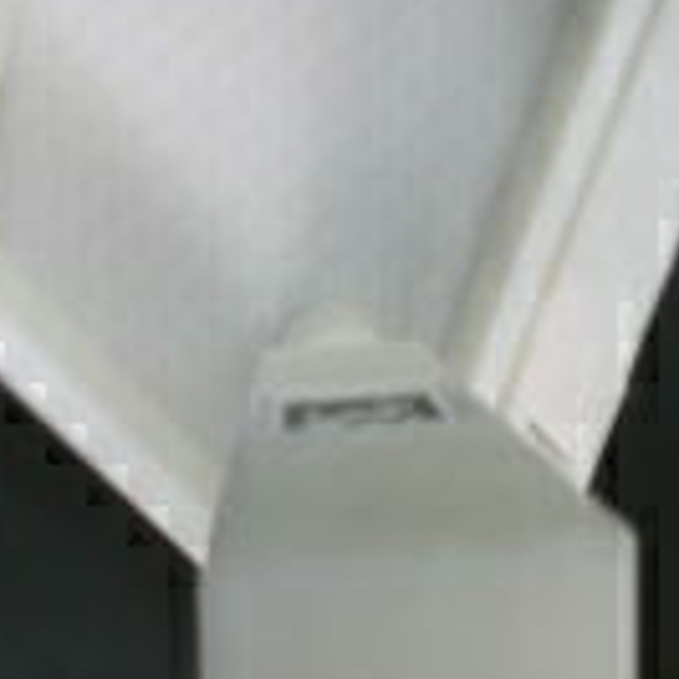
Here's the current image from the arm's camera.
1. What's the range from the camera to pixel x=140, y=482? Measure in mm.
166 millimeters.
2. Are the camera and pixel x=528, y=324 separated by more than 75 millimeters? True or false?
True.
3. Range to pixel x=28, y=99? Measure in mm.
182 millimeters.
4. Give me the depth of pixel x=523, y=94. Measure in mm.
194 millimeters.
